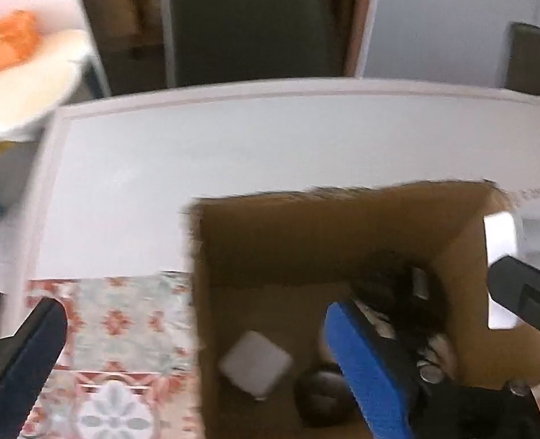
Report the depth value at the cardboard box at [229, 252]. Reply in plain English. The z-distance from the camera to the cardboard box at [229, 252] is 25.7 centimeters.
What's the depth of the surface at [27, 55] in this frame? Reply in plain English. The estimated depth of the surface at [27, 55] from the camera is 95.8 centimeters.
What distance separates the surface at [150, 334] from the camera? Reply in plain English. From where the picture was taken, the surface at [150, 334] is about 30.5 centimeters away.
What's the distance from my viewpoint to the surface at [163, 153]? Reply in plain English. The surface at [163, 153] has a depth from the camera of 42.5 centimeters.
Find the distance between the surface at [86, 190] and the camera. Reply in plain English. The depth of the surface at [86, 190] is 38.5 centimeters.
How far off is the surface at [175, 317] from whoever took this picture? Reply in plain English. Measured from the camera, the surface at [175, 317] is 31.7 centimeters away.
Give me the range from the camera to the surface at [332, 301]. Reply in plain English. Measured from the camera, the surface at [332, 301] is 32.7 centimeters away.
